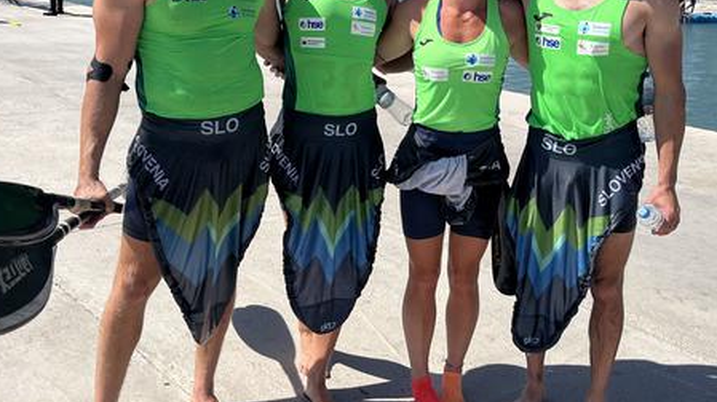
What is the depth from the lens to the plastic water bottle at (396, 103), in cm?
320.7
